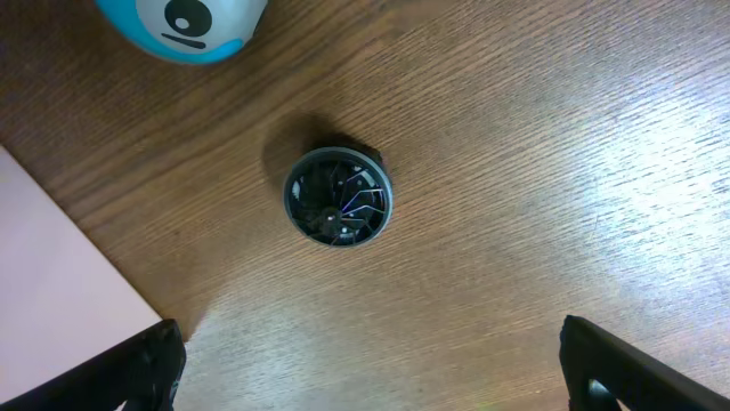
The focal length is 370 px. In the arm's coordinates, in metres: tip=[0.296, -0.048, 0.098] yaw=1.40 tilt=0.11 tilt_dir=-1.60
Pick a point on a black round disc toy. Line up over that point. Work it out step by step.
Black round disc toy: at (338, 192)
Spot straight below the gripper: (382, 200)
Offset right in the picture: about -0.020 m
Offset up in the picture: about 0.004 m
Picture right, in the arm's axes = (cos(yaw), sin(yaw)) = (cos(1.40), sin(1.40)) = (0.170, 0.985)
Picture up, in the arm's axes = (-sin(yaw), cos(yaw)) = (-0.985, 0.170)
Move = offset right * picture right + offset up * picture up = -0.020 * (0.170, 0.985) + 0.004 * (-0.985, 0.170) = (-0.007, -0.019) m
Target = tip + move = (0.296, -0.048) + (-0.007, -0.019) = (0.289, -0.067) m
Length of the move = sqrt((-0.007)^2 + (-0.019)^2) = 0.02025 m
Lined up before the move (within 0.02 m)? 0.02025 >= 0.02, so no
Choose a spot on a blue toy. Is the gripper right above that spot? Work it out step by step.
Blue toy: at (194, 32)
Spot straight below the gripper: (382, 200)
Offset right in the picture: about -0.062 m
Offset up in the picture: about 0.071 m
Picture right, in the arm's axes = (cos(yaw), sin(yaw)) = (cos(1.40), sin(1.40)) = (0.170, 0.985)
Picture up, in the arm's axes = (-sin(yaw), cos(yaw)) = (-0.985, 0.170)
Move = offset right * picture right + offset up * picture up = -0.062 * (0.170, 0.985) + 0.071 * (-0.985, 0.170) = (-0.080, -0.049) m
Target = tip + move = (0.296, -0.048) + (-0.080, -0.049) = (0.216, -0.097) m
Length of the move = sqrt((-0.080)^2 + (-0.049)^2) = 0.094 m
Lined up (within 0.02 m)? 0.094 >= 0.02, so no
